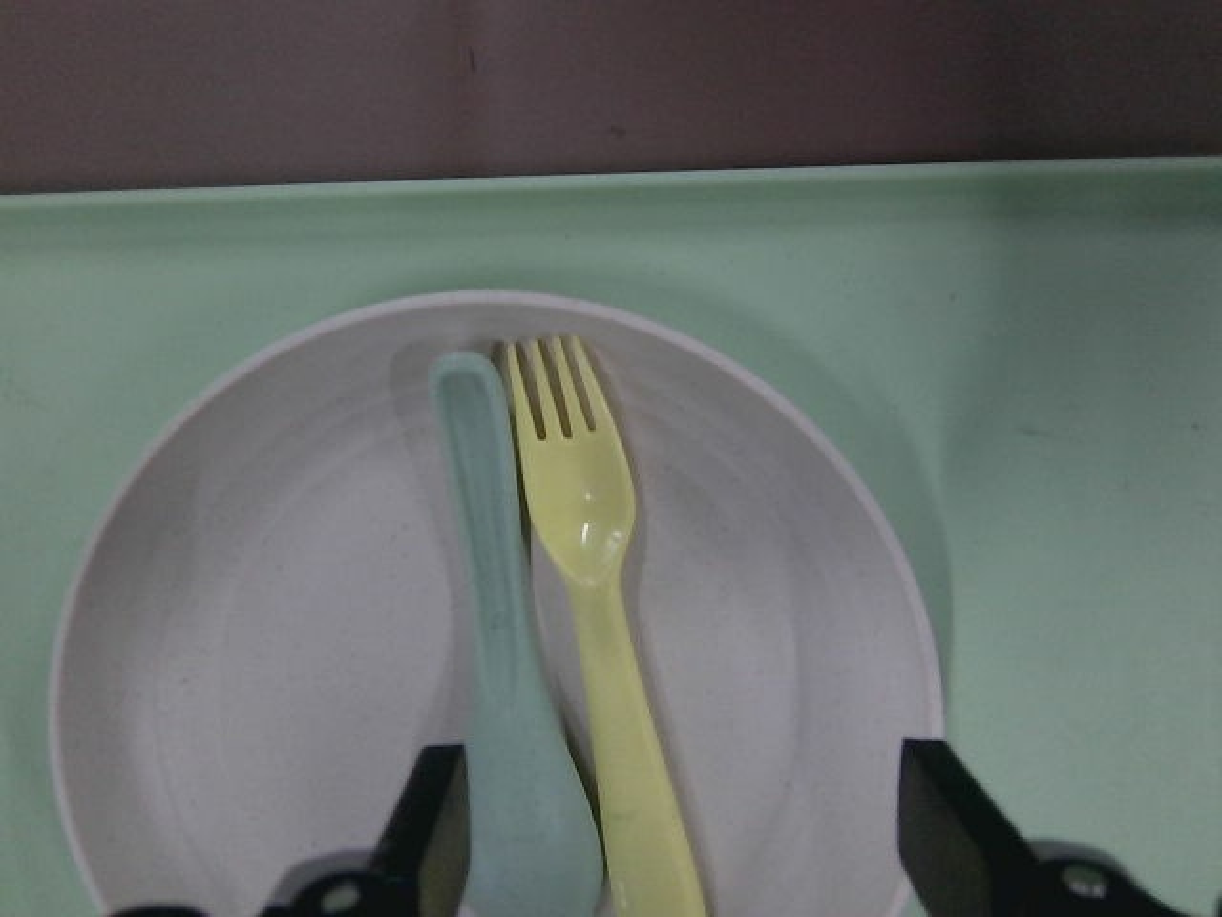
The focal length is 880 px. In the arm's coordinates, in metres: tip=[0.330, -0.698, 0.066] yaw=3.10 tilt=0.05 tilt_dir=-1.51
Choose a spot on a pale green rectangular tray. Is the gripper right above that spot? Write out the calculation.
Pale green rectangular tray: at (999, 333)
Going straight down, the gripper lands at: (666, 683)
Gap right in the picture ≈ 0.083 m
Gap up in the picture ≈ 0.086 m
Picture right, in the arm's axes = (cos(yaw), sin(yaw)) = (cos(3.10), sin(3.10)) = (-0.999, 0.042)
Picture up, in the arm's axes = (-sin(yaw), cos(yaw)) = (-0.042, -0.999)
Move = gap right · picture right + gap up · picture up = 0.083 · (-0.999, 0.042) + 0.086 · (-0.042, -0.999) = (-0.087, -0.082) m
Target = tip + move = (0.330, -0.698) + (-0.087, -0.082) = (0.243, -0.780) m
Distance to move = √((-0.087)² + (-0.082)²) = 0.120 m
Lined up (within 0.02 m)? 0.120 ≥ 0.02, so no
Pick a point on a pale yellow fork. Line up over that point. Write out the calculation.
Pale yellow fork: at (569, 449)
Going straight down, the gripper lands at: (666, 683)
Gap right in the picture ≈ -0.022 m
Gap up in the picture ≈ 0.059 m
Picture right, in the arm's axes = (cos(yaw), sin(yaw)) = (cos(3.10), sin(3.10)) = (-0.999, 0.042)
Picture up, in the arm's axes = (-sin(yaw), cos(yaw)) = (-0.042, -0.999)
Move = gap right · picture right + gap up · picture up = -0.022 · (-0.999, 0.042) + 0.059 · (-0.042, -0.999) = (0.019, -0.060) m
Target = tip + move = (0.330, -0.698) + (0.019, -0.060) = (0.349, -0.758) m
Distance to move = √(0.019² + (-0.060)²) = 0.063 m
Lined up already (within 0.02 m)? 0.063 ≥ 0.02, so no
